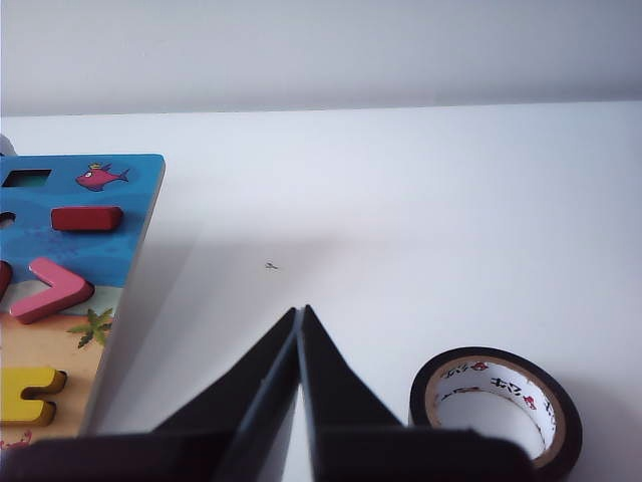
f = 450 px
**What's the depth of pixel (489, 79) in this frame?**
Roughly 539 millimetres.

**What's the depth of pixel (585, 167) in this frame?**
Roughly 401 millimetres.

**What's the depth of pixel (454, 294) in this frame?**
Roughly 271 millimetres.

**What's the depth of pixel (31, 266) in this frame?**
Roughly 232 millimetres.

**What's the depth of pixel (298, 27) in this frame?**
Roughly 510 millimetres.

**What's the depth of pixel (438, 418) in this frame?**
Roughly 202 millimetres.

